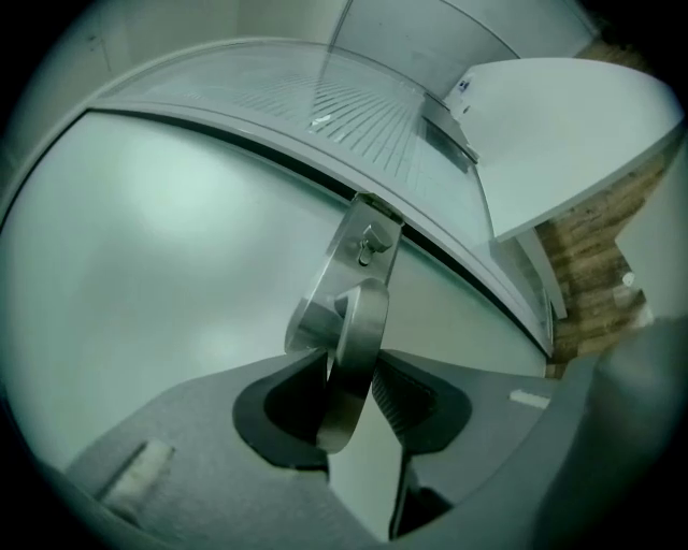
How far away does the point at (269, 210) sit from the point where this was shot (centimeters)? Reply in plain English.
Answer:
About 15.9 cm from the camera.
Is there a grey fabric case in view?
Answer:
no
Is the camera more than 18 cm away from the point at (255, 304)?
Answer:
no
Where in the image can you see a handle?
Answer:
(358, 322)
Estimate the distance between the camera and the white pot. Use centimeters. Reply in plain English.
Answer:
No white pot in view, so I can't say.
